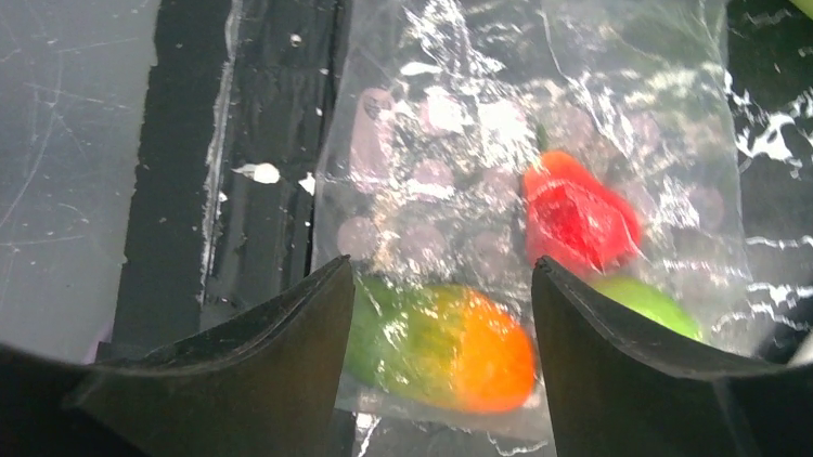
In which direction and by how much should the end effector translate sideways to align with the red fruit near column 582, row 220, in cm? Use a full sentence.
The lateral shift required before the jaws line up with the red fruit near column 582, row 220 is 6.9 centimeters to the right.
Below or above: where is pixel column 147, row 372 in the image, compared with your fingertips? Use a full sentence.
In the image, pixel column 147, row 372 is below the fingertips.
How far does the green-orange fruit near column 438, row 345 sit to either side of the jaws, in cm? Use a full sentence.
Measured left/right from the fingertips, the green-orange fruit near column 438, row 345 sits 0.2 centimeters to the left.
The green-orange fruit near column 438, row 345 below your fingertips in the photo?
Yes.
